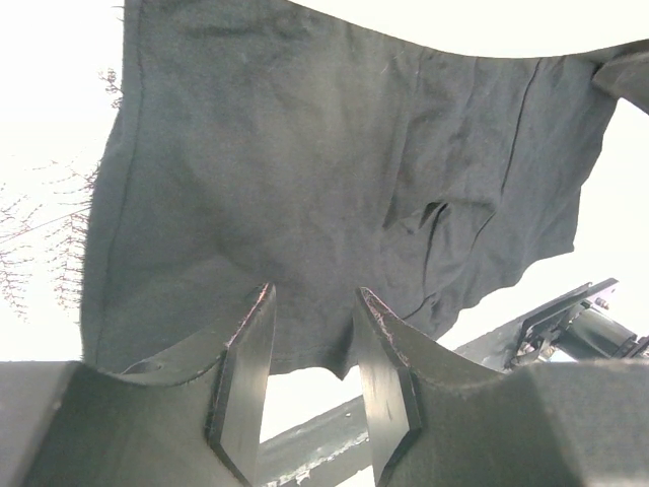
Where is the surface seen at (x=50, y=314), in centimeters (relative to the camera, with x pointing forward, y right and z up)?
(14.2, -9.6, -2.4)

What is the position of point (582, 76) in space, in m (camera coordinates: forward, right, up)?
(0.240, 0.162, 0.104)

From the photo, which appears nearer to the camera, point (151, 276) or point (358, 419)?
point (151, 276)

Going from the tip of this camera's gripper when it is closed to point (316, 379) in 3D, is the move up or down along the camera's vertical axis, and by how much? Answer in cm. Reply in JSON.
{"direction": "down", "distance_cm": 6.7}

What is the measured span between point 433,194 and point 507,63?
0.07 metres

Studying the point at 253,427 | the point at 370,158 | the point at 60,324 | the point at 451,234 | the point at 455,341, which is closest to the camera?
the point at 253,427

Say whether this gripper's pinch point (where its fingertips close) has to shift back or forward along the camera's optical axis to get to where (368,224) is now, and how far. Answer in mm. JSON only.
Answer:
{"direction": "forward", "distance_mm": 51}

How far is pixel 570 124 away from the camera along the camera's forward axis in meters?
0.26

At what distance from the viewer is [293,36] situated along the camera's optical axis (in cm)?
13.9

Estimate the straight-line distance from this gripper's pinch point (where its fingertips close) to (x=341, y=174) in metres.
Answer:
0.06

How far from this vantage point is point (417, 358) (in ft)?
0.26

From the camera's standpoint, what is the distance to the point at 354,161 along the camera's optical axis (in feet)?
0.58

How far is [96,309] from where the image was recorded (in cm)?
15.1

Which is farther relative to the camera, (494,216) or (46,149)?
(494,216)

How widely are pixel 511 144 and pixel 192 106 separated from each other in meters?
0.18

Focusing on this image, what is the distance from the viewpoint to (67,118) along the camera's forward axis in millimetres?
116

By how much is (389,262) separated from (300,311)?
0.06 metres

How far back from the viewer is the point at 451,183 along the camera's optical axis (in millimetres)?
214

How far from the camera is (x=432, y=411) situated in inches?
1.97

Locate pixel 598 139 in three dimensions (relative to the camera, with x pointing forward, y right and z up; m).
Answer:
(0.287, 0.207, 0.079)

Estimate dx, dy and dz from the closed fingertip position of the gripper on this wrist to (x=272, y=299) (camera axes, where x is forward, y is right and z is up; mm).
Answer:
(0, -15, -2)

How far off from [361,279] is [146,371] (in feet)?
0.52

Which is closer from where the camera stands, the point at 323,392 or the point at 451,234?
the point at 451,234

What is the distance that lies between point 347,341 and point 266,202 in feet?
0.36

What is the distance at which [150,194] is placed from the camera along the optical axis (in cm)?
14.0

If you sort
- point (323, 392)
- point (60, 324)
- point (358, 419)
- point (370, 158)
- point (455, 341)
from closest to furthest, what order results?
point (60, 324), point (370, 158), point (323, 392), point (358, 419), point (455, 341)

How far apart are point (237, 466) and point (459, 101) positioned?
7.08 inches
